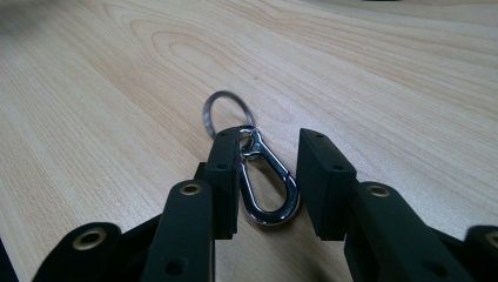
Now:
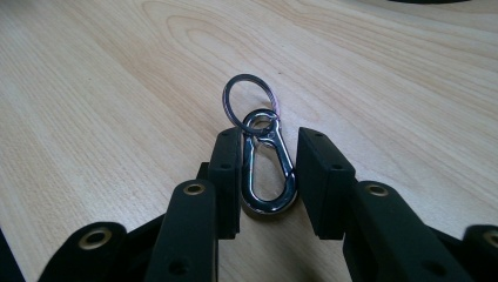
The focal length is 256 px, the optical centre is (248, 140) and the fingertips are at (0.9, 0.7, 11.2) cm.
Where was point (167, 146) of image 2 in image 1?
[149, 154]
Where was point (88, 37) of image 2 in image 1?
[81, 57]
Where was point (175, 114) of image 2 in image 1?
[158, 124]
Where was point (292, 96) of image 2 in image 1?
[267, 99]
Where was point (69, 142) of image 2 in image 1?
[62, 156]
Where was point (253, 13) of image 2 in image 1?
[231, 23]
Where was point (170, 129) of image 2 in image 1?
[153, 138]
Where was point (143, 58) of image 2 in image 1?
[130, 73]
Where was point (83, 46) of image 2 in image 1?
[77, 66]
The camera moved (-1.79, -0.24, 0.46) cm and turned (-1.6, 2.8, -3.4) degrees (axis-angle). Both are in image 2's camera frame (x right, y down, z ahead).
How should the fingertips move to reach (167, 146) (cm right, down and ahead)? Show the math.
Match in image 1: (149, 154)
Lens distortion: small
Without the rotation = (149, 154) rotated by (1.6, -2.8, 3.4) degrees = (134, 141)
Shift in x = 134 - 167 = -33 px
Pixels from centre = 134 - 248 = -114 px
Depth = (focal length * move right - pixels from centre * move ahead) / shift = (256 * (-1.79) - (-114) * 0.46) / (-33) = (-458.24 - (-52.44)) / (-33) = -405.8 / (-33) = 12.3 cm
Right of the camera = (x - centre x) * depth / focal length = (167 - 248) * 12.3 / 256 = -3.9 cm
Down from the camera = (y - centre y) * depth / focal length = (146 - 140) * 12.3 / 256 = 0.3 cm
From the fingertips = (right, down, depth) - fingertips = (-3.9, 0.3, 12.3) - (0.9, 0.7, 11.2) = (-4.8, -0.4, 1.1) cm
Would closing now pinch that exact spot? maybe
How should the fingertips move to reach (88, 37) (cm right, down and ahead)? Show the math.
Match in image 1: (81, 57)
Lens distortion: small
Without the rotation = (81, 57) rotated by (1.6, -2.8, 3.4) degrees = (66, 35)
Shift in x = 66 - 88 = -22 px
Pixels from centre = 66 - 248 = -182 px
Depth = (focal length * move right - pixels from centre * move ahead) / shift = (256 * (-1.79) - (-182) * 0.46) / (-22) = (-458.24 - (-83.72)) / (-22) = -374.52 / (-22) = 17.0 cm
Right of the camera ~ -10.7 cm
Down from the camera ~ -7.0 cm
From the fingertips = (right, down, depth) - fingertips = (-10.7, -7.0, 17.0) - (0.9, 0.7, 11.2) = (-11.6, -7.7, 5.8) cm
Would closing now pinch that exact spot? no
